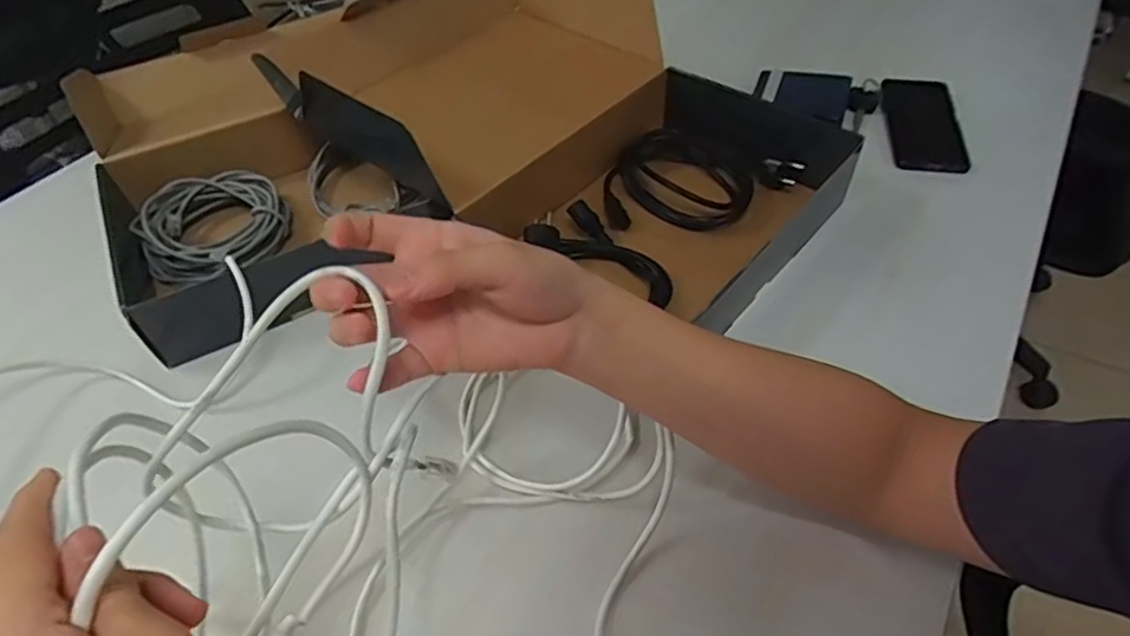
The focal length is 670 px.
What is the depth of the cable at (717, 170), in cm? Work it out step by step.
Opposite edges: (606, 175), (796, 179)
True size ≈ 20.3 cm
Size in the image = sqrt((796 - 606)^2 + (179 - 175)^2) = 190 px
Depth = focal length * true size / size in the image = 670 * 20.3 / 190 = 71.6 cm
